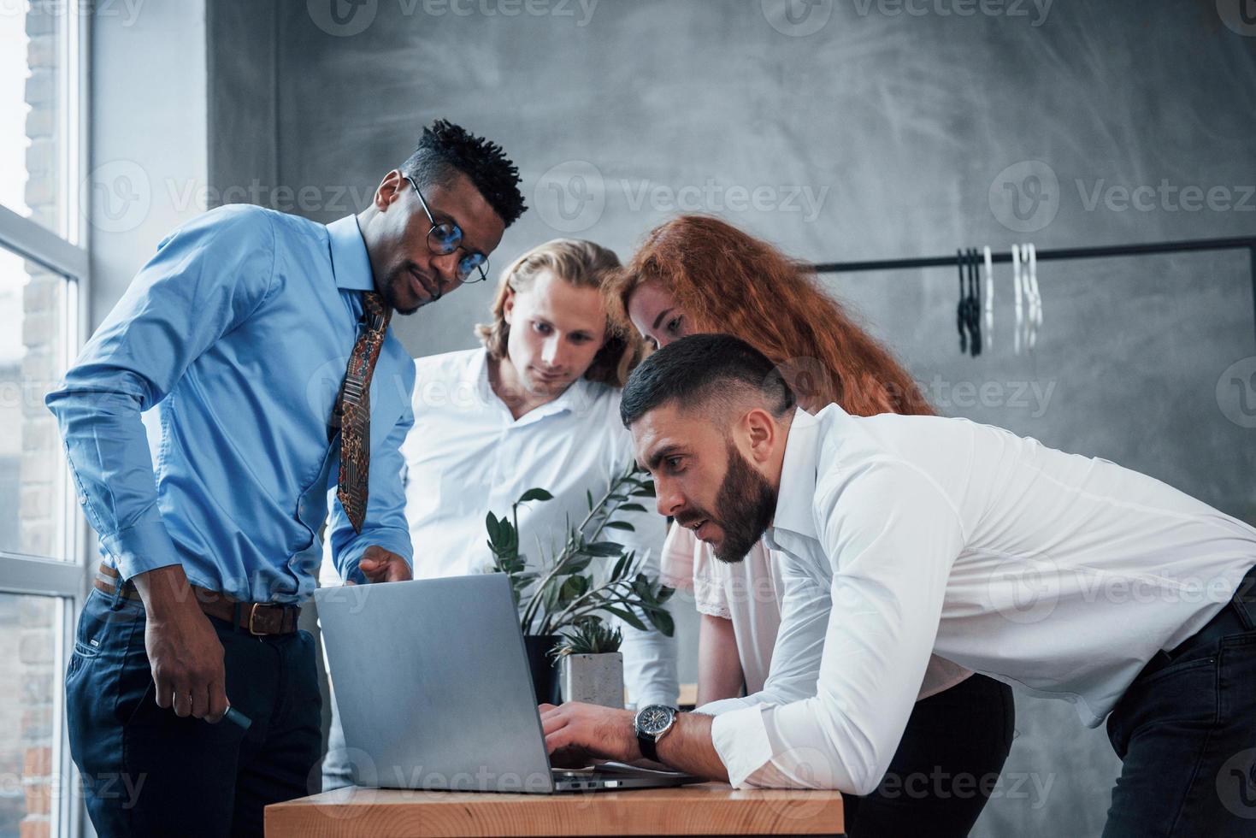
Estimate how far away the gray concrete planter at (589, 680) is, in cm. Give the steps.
Edge pixels: (561, 679), (624, 679)
Actual size ≈ 9.5 cm
Apparent size = 624 - 561 = 63 px
Focal length ≈ 1190 px
Distance = focal length * actual size / apparent size = 1190 * 9.5 / 63 = 179.4 cm
